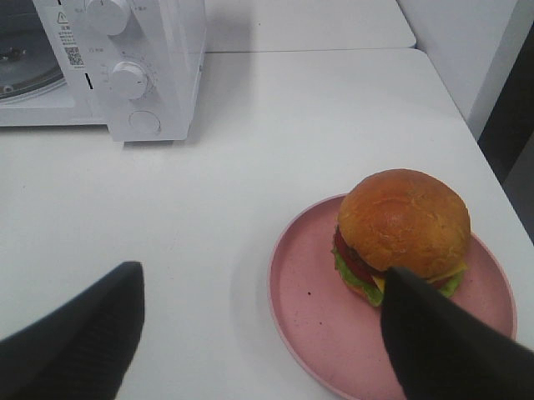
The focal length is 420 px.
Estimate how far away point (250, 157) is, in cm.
51.1
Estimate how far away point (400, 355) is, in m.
0.109
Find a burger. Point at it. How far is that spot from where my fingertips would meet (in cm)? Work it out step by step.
Where the fingertips would meet: at (268, 293), depth ~ 12.0 cm
Burger: at (402, 237), depth ~ 32.3 cm
Forward = object depth - fingertip depth = 32.3 - 12.0 = 20.3 cm
Right of the fingertips ~ 10.4 cm
Down from the fingertips ~ 1.0 cm
Distance = sqrt(forward**2 + right**2 + down**2) = sqrt(20.3**2 + 10.4**2 + 1.0**2) = 22.8 cm
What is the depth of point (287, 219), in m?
0.443
